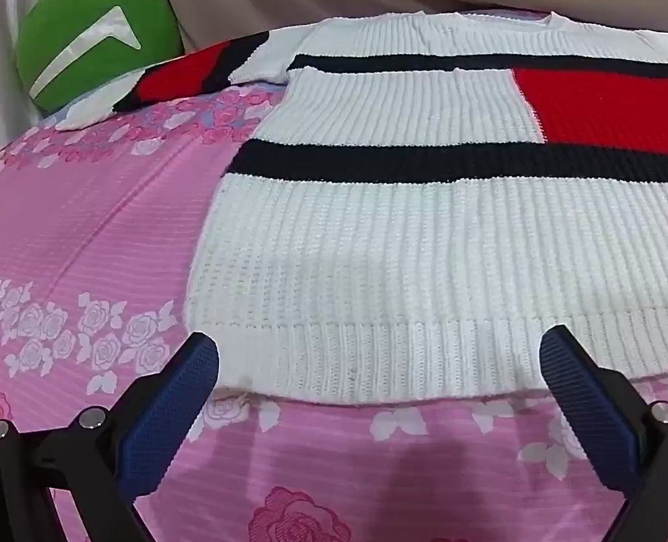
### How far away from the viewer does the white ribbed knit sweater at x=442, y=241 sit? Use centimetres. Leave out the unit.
19.3

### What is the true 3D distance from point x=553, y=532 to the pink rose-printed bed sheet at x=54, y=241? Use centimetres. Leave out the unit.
35.7

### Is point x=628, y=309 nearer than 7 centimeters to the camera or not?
no

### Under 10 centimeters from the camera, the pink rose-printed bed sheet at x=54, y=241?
no

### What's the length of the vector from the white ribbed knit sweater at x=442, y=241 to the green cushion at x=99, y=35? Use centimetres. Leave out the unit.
68.0

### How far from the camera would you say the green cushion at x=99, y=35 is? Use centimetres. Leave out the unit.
51.2

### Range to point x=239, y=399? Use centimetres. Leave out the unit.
15.5

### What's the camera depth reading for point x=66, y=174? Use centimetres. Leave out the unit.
35.4

